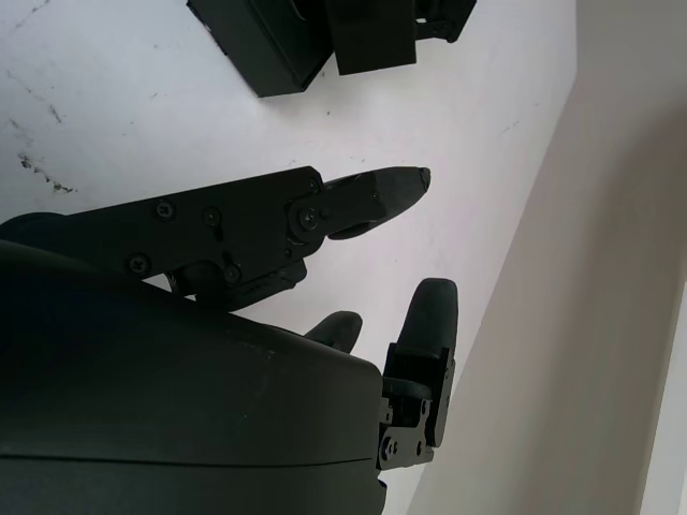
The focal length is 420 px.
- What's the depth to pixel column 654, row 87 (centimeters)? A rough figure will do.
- It's 118 centimeters away.
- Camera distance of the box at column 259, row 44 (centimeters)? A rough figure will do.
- Roughly 21 centimeters.
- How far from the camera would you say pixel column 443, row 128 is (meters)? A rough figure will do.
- 0.47 meters from the camera.
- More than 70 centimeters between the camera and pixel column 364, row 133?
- no
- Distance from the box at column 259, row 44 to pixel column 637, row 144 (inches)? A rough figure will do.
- It's about 50 inches.
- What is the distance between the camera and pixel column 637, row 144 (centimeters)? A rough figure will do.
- Approximately 116 centimeters.
